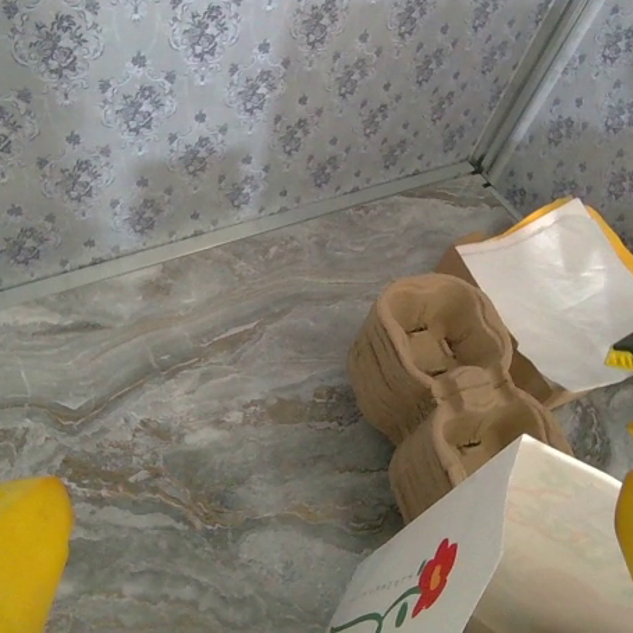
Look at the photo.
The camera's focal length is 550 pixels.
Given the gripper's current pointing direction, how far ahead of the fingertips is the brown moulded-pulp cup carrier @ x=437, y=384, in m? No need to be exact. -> I'd say 0.28 metres.
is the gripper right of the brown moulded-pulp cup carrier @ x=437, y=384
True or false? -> false
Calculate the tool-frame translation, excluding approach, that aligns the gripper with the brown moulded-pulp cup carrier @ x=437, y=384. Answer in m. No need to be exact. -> Shift 0.08 metres right and 0.17 metres down.
